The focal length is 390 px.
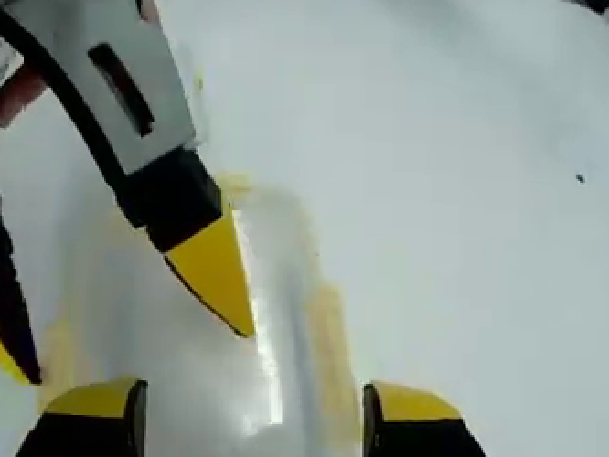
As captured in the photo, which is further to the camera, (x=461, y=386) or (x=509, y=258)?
(x=509, y=258)

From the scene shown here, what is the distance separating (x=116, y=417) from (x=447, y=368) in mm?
190

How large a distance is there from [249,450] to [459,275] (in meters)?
0.169

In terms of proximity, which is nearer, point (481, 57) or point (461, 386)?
point (461, 386)

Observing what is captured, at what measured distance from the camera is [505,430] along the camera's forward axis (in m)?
0.192

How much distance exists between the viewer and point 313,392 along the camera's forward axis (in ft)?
0.654

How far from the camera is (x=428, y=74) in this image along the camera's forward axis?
0.368 metres

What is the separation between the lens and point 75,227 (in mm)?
237

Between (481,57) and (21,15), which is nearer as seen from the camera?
(21,15)

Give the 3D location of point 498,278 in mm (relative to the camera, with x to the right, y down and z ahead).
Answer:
(137, 35, 247)

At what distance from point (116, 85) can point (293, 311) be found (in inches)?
6.64

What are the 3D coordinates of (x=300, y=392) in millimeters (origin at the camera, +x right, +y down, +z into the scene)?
(0, 89, 199)

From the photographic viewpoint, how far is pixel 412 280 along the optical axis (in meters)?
0.241

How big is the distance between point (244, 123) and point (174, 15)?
0.748ft

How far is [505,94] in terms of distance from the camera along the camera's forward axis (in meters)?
0.369

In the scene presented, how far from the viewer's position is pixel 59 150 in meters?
0.272

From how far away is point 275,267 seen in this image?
0.778 feet

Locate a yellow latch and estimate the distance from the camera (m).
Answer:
[328, 320], 0.222 m
